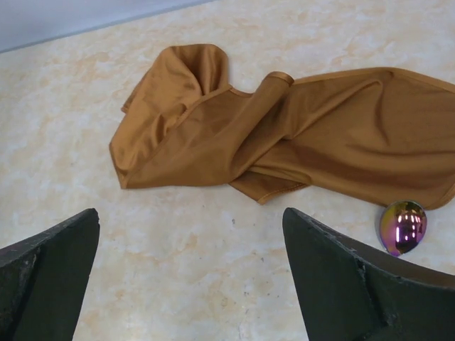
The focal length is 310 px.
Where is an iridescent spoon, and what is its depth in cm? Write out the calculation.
Pixel: (402, 224)
Opposite edges: (391, 204), (413, 248)
Span in the image = √((413 − 391)² + (248 − 204)²) = 49 px
Actual span ≈ 4.6 cm
Depth = focal length × actual span / span in the image = 310 × 4.6 / 49 = 29.1 cm
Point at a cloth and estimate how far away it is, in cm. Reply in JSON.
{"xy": [379, 134], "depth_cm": 35.7}
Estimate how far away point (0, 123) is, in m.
0.603
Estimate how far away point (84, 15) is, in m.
0.630
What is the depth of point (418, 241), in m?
0.297
